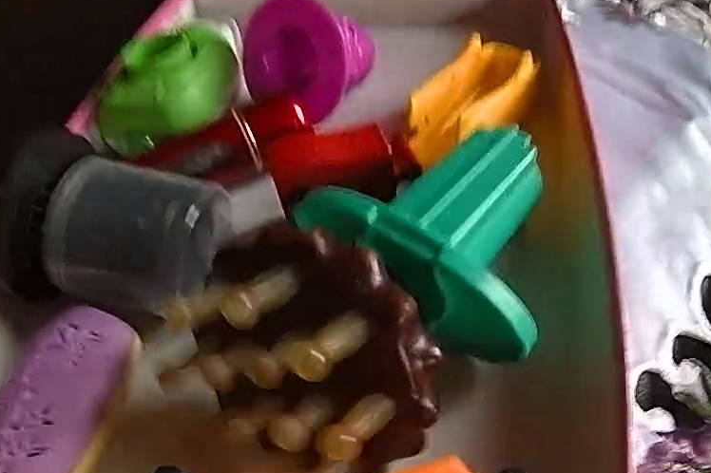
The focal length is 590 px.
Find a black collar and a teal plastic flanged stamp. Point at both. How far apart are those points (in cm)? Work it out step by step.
Black collar: at (31, 217), depth ≈ 15.0 cm
Teal plastic flanged stamp: at (449, 239), depth ≈ 14.0 cm
Offset in the image plane ≈ 11.6 cm
Depth offset = 15.0 - 14.0 = 1.0 cm
Straight-line distance = √(offset in the image plane² + depth offset²) = √(11.6² + 1.0²) = 11.6 cm
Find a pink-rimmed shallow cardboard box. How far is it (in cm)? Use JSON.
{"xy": [601, 268], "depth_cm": 14.4}
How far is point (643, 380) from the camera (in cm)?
15.8
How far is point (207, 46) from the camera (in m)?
0.210
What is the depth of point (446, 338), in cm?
14.8
